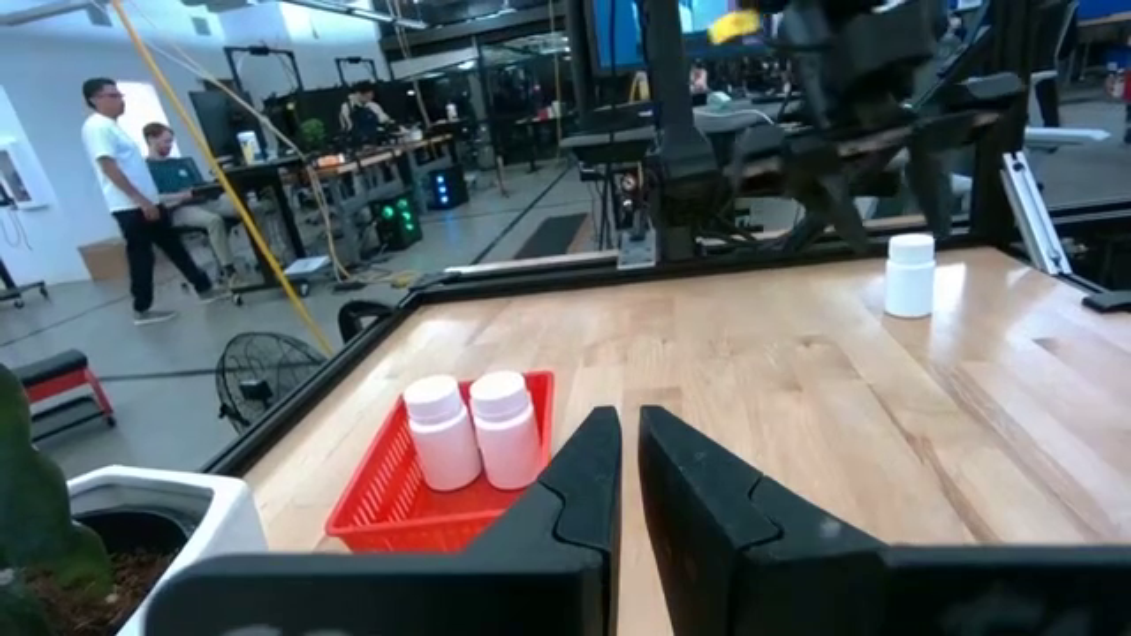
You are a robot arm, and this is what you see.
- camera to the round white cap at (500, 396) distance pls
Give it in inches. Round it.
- 14 in
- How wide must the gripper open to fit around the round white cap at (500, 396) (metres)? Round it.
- 0.04 m
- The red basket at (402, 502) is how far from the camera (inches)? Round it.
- 14 in
